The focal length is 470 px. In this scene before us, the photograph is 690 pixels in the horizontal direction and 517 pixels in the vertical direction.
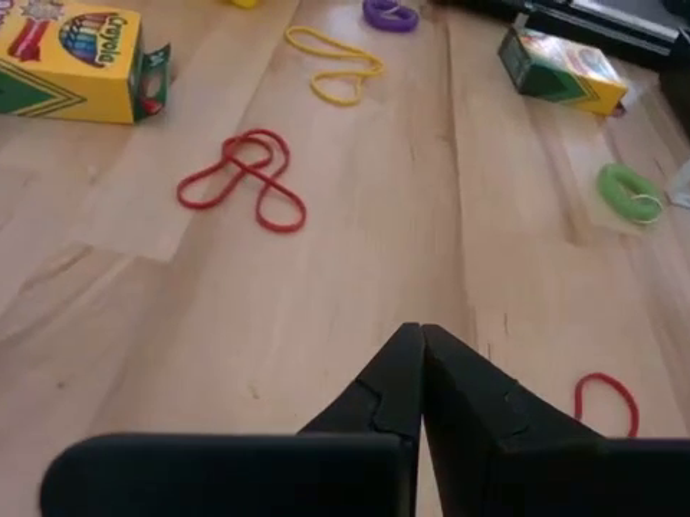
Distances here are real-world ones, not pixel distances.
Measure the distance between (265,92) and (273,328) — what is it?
0.575ft

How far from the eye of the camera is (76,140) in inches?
9.63

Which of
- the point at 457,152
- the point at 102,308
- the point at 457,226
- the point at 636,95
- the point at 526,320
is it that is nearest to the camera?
the point at 102,308

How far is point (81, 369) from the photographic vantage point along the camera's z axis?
0.567ft

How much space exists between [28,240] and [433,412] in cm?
19.0

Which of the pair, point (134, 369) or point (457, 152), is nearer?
point (134, 369)

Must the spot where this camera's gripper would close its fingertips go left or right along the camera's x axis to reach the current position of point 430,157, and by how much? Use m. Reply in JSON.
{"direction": "right", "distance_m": 0.037}

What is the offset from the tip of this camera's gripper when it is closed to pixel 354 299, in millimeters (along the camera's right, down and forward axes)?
(-15, 0, 109)

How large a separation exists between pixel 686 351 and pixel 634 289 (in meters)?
0.043

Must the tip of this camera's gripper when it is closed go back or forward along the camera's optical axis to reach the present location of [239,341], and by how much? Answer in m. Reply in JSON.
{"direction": "forward", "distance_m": 0.084}

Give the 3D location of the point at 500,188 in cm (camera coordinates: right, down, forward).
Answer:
(10.2, -4.5, 29.7)

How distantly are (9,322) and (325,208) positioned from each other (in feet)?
0.465

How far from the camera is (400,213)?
0.858ft

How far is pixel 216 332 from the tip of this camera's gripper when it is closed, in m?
0.111

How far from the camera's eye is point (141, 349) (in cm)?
18.2

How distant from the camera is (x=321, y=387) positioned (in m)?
0.186

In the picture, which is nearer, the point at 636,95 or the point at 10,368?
the point at 10,368

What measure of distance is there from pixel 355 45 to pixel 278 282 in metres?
0.246

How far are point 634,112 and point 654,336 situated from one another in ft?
0.911

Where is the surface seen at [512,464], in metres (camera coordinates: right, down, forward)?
(0.019, 0.023, 0.050)

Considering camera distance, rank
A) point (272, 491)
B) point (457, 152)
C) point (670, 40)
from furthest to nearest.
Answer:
point (670, 40)
point (457, 152)
point (272, 491)

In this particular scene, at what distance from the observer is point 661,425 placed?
206 mm

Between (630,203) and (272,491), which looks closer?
(272,491)

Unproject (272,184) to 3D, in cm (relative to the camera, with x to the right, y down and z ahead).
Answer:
(-3.7, -3.9, 25.0)

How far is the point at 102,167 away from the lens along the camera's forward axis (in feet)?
0.776

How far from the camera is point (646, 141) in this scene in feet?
1.283

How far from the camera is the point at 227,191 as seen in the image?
242mm
